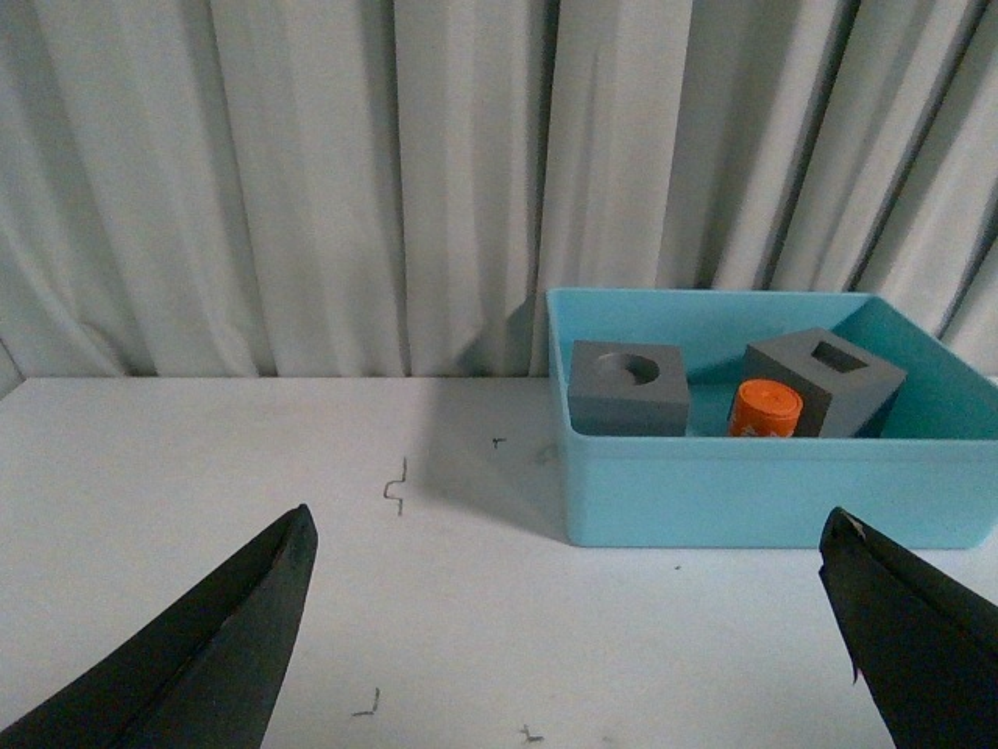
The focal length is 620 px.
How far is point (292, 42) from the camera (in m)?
0.45
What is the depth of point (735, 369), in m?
0.60
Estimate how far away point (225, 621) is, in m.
0.07
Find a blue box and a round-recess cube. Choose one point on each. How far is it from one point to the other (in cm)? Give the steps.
Blue box: at (749, 492), depth: about 40.6 cm
Round-recess cube: at (627, 392), depth: about 44.8 cm
Gap across the image: about 9.6 cm
Depth gap = 44.8 - 40.6 = 4.2 cm
Total distance = sqrt(gap across the image^2 + depth gap^2) = sqrt(9.6^2 + 4.2^2) = 10.5 cm
